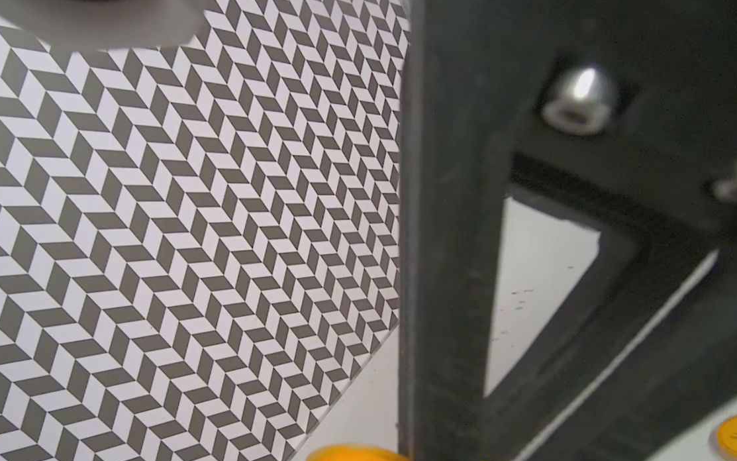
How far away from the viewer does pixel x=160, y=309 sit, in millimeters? 477 millimeters.
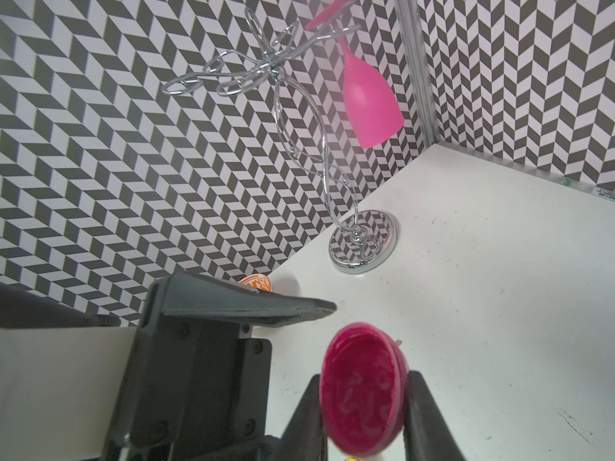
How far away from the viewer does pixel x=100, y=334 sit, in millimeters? 135 millimeters.
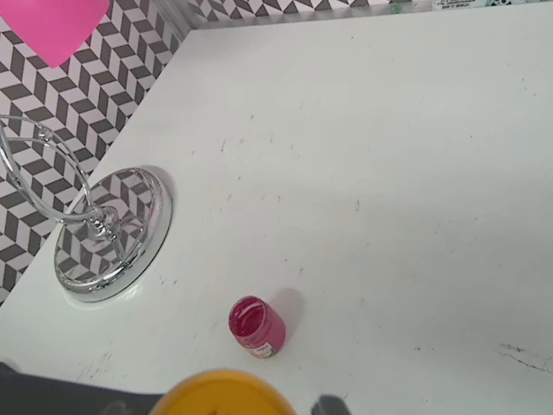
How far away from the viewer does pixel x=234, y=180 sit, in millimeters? 503 millimeters.
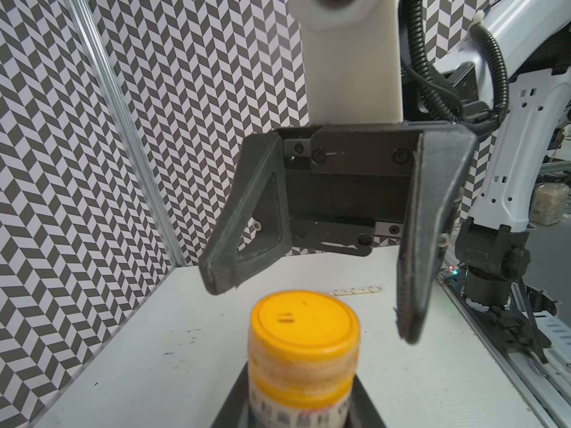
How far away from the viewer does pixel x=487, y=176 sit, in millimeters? 357 millimeters.
